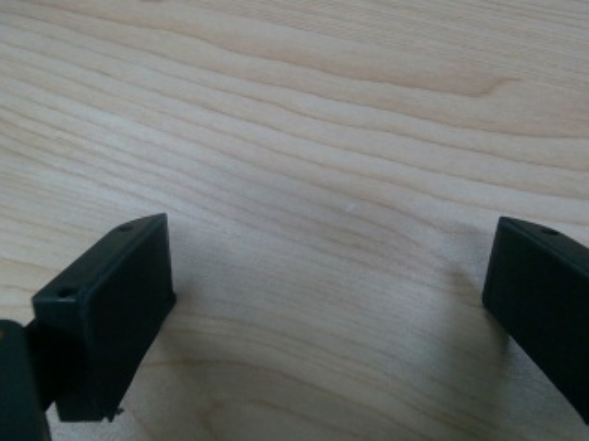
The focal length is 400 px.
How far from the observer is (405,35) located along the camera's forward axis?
15.0 cm

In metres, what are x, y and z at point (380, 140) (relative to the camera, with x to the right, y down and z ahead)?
(0.027, -0.025, 0.127)

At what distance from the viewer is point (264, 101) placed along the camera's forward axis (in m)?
0.134

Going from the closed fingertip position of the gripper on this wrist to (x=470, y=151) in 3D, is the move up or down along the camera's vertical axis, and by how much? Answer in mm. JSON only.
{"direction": "up", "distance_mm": 30}

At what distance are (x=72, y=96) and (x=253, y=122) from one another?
0.208ft

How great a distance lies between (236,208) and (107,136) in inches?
1.99

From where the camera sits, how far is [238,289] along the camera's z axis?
10.3 cm

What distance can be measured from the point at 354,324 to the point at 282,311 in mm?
18

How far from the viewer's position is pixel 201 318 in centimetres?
10.0

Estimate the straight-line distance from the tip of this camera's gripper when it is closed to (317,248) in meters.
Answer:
0.004

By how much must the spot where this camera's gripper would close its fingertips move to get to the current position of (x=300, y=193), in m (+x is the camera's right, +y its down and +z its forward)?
(-0.005, -0.016, 0.005)

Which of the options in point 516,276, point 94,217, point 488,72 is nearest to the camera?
point 516,276

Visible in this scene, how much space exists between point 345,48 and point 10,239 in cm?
12.5

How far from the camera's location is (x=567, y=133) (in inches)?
5.07

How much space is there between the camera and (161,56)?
0.472 ft

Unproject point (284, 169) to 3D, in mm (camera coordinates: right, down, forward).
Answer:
(-3, -15, 121)

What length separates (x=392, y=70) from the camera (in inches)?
5.57

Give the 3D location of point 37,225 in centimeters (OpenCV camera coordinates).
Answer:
(-7.3, 0.1, 11.2)

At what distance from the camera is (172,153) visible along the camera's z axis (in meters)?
0.124

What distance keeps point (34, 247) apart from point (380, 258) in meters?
0.095

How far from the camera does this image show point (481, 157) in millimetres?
124

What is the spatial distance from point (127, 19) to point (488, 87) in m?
0.136

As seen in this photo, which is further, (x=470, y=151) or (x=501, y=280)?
(x=470, y=151)

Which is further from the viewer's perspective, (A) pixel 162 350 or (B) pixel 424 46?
(B) pixel 424 46

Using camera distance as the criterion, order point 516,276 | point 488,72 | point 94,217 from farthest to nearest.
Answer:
point 488,72 → point 94,217 → point 516,276

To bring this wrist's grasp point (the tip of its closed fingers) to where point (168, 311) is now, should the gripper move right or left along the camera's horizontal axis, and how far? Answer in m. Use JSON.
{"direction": "left", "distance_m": 0.038}

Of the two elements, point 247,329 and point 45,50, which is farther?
point 45,50
